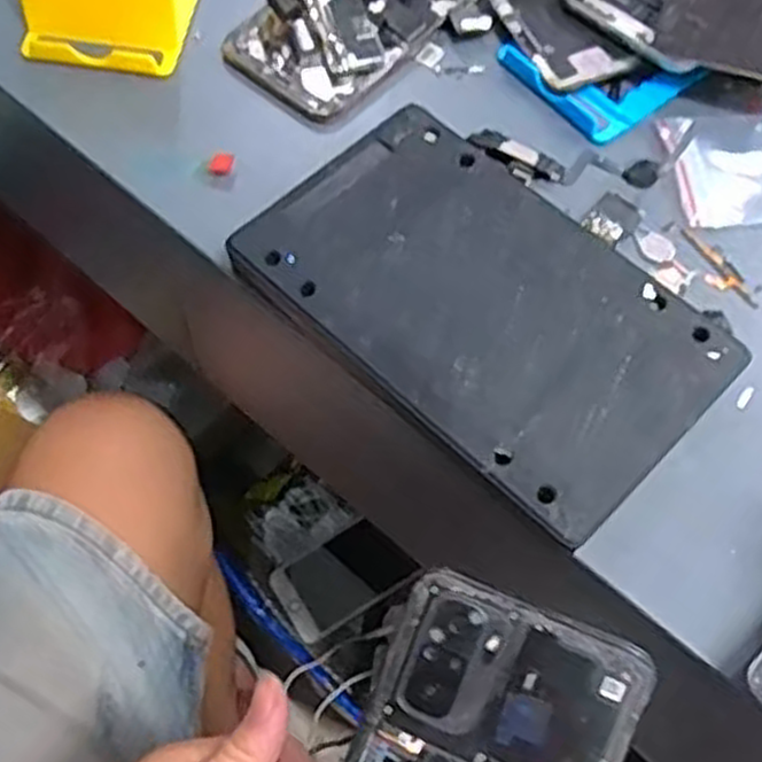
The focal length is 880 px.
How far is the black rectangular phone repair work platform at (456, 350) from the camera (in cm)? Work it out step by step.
Opposite edges: (324, 166), (670, 452)
True size: about 17.5 cm
Size in pixels = sqrt((670 - 324)^2 + (452 - 166)^2) = 449 px
Distance from the camera = focal length * true size / size in pixels = 880 * 17.5 / 449 = 34.3 cm
